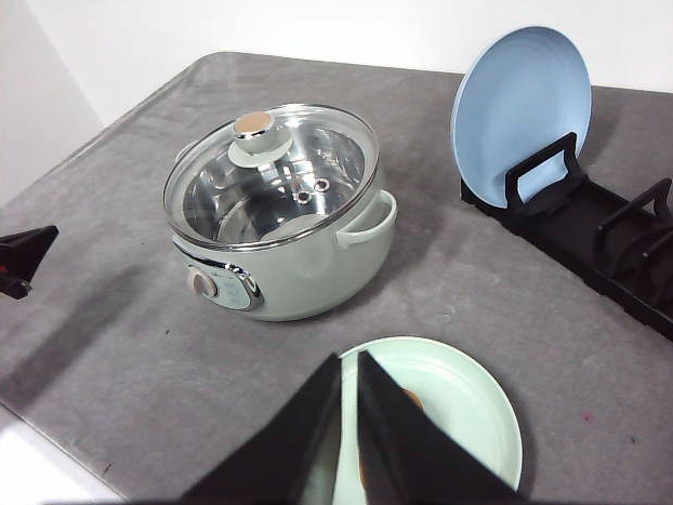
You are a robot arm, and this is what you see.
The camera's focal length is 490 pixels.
* **the spot at <94, 75> camera distance:** 59 inches
* **the spot at <466, 389> depth estimate:** 18 inches
* **depth at the spot at <213, 122>:** 36 inches
* **camera-to-spot at <371, 448> distance:** 4 inches
